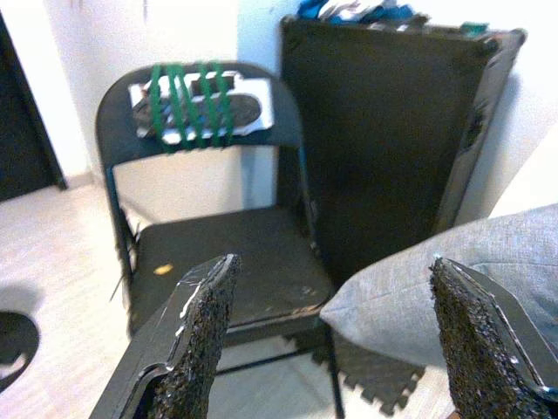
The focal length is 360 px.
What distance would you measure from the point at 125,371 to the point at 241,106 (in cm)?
69.2

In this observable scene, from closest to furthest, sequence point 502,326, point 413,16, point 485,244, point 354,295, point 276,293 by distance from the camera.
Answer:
point 502,326, point 485,244, point 354,295, point 276,293, point 413,16

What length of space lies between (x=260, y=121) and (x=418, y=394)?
30.99 inches

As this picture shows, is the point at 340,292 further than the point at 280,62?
No

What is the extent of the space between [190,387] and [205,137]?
690mm

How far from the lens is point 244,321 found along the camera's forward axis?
0.61 m

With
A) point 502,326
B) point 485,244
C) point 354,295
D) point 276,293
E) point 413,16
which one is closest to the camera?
point 502,326

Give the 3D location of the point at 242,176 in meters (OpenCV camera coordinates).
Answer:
(-0.113, -0.086, 0.960)

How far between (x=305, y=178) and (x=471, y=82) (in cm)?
36.7

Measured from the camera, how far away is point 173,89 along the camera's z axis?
691mm

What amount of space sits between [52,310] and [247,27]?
3.338ft

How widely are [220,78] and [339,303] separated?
1.792 ft

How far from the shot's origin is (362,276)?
1.067 ft

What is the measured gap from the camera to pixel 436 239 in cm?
27.7

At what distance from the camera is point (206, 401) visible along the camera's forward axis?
0.09 meters

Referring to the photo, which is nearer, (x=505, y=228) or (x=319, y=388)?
(x=505, y=228)

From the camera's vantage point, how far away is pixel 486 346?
0.08m

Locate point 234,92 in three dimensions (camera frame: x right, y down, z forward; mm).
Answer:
(-100, -234, 714)

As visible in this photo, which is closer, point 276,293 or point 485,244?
point 485,244

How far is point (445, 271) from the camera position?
103 mm

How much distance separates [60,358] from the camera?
3.200 feet

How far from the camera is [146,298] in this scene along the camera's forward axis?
0.67 metres

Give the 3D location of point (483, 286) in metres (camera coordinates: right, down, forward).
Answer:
(0.050, 0.019, 0.089)
